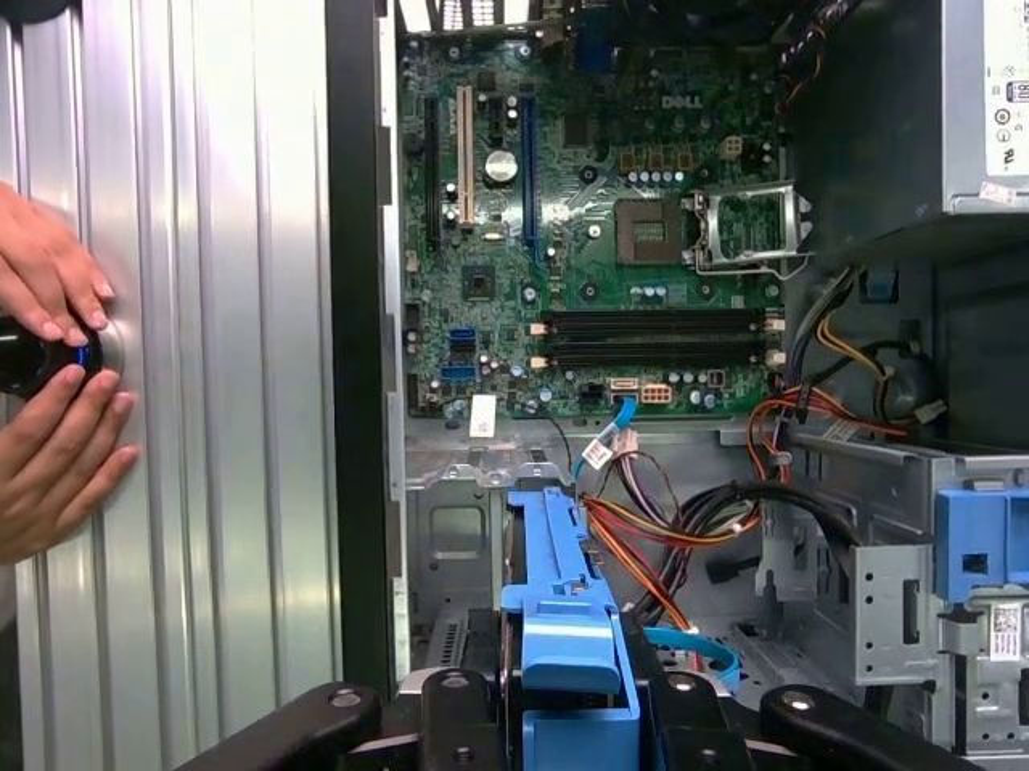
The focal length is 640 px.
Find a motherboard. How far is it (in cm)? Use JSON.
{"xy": [563, 296], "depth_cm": 40.9}
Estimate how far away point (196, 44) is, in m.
0.419
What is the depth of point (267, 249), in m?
0.425
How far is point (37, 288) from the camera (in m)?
0.373
